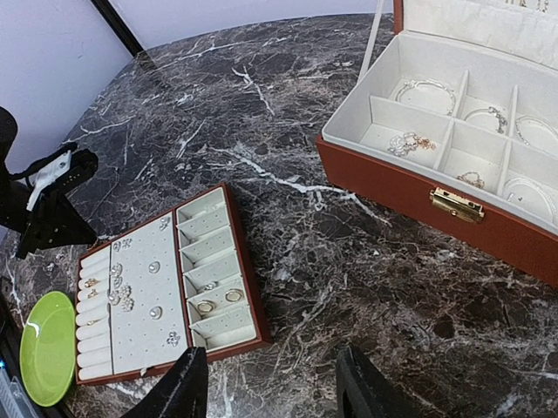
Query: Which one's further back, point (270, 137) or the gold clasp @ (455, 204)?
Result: point (270, 137)
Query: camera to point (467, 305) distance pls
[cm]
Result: 17.5 centimetres
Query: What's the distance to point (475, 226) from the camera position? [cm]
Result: 17.2 centimetres
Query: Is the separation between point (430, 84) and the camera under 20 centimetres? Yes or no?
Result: no
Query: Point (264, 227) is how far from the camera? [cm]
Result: 27.0 centimetres
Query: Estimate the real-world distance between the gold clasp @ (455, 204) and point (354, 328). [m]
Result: 0.111 metres
